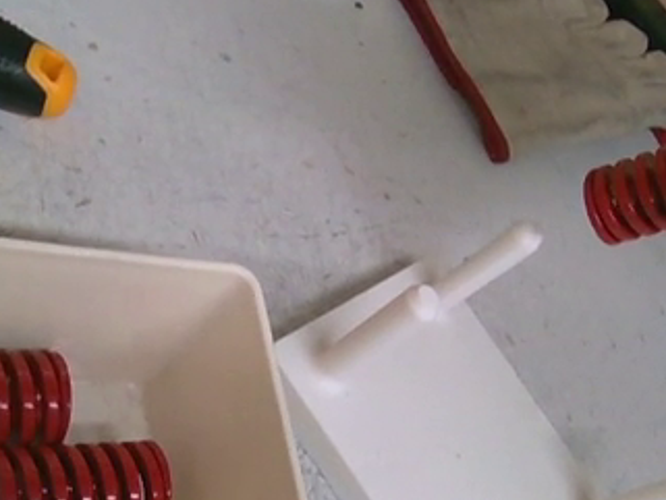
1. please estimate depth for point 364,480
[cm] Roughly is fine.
Around 30 cm
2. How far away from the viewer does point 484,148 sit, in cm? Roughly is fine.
Around 50 cm
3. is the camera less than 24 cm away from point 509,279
No
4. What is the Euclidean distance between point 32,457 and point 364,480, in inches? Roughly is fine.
Around 5 in
